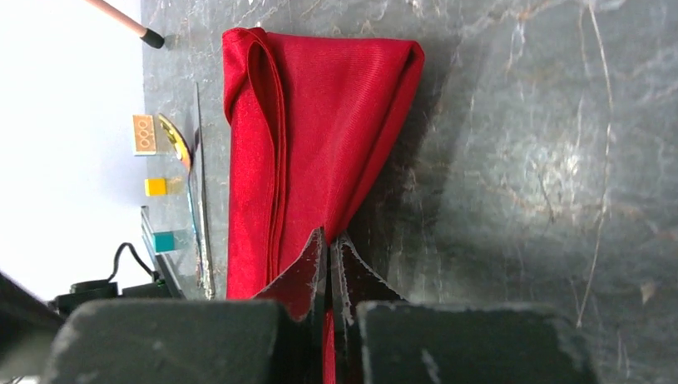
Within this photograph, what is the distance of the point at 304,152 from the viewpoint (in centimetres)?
19.2

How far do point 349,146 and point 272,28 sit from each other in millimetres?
128

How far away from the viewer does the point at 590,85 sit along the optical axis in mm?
91

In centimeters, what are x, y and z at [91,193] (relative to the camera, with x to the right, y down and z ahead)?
(-50.1, 0.3, 71.4)

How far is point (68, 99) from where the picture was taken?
0.648 meters

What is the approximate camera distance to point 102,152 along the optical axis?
703 millimetres

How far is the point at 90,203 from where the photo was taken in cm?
71.8

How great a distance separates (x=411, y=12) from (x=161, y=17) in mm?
477

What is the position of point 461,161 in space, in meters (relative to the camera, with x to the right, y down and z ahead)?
(0.042, -0.010, 0.123)

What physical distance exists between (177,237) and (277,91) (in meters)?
0.381

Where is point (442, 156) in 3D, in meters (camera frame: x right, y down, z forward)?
(0.037, -0.013, 0.129)

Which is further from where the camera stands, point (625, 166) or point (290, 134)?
point (290, 134)

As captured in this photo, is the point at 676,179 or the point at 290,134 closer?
the point at 676,179

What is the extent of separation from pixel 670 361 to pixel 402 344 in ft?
0.294

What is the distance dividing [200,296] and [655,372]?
42.3 centimetres

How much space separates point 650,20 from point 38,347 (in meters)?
0.266

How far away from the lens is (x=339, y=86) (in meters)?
0.160

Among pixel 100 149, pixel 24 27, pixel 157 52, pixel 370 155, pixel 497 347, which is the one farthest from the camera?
pixel 100 149

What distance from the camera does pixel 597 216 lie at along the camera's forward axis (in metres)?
0.092

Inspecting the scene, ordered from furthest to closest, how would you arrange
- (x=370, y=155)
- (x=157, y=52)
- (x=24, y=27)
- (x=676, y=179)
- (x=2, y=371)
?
(x=24, y=27) > (x=157, y=52) > (x=2, y=371) > (x=370, y=155) > (x=676, y=179)

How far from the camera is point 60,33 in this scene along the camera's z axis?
61.4cm

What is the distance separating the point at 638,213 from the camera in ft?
0.278

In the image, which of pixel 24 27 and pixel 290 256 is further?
pixel 24 27
